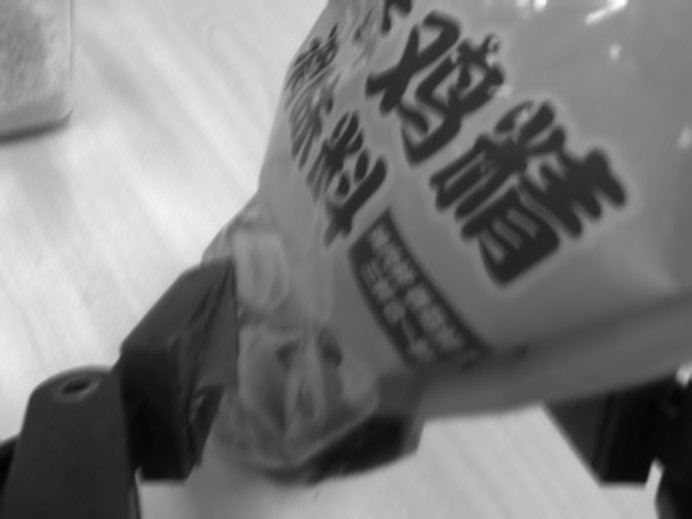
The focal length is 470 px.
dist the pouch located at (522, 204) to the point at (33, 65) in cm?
21.0
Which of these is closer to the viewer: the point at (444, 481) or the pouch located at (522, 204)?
pouch located at (522, 204)
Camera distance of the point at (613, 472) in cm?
7.5
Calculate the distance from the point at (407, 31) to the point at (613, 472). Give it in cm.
7.8
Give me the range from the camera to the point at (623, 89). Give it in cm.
6.2
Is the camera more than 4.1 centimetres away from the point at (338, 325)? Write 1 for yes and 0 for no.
1
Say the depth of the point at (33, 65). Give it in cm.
18.9
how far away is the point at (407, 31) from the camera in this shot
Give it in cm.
7.7
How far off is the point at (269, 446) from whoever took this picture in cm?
12.3
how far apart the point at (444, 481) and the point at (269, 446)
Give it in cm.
10.2
